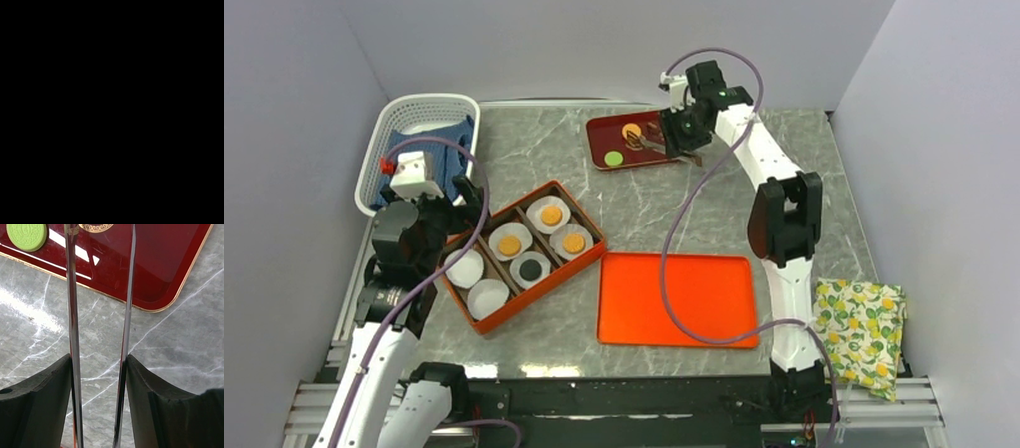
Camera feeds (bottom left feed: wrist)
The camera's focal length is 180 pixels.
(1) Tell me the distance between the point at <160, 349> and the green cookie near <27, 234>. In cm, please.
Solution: 20.8cm
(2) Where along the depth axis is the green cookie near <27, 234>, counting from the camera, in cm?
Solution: 19.9cm
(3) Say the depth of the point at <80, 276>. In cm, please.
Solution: 21.7cm
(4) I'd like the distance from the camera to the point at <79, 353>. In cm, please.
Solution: 24.9cm
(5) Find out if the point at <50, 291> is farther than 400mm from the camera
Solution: No
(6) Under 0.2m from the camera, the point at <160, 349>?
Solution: No
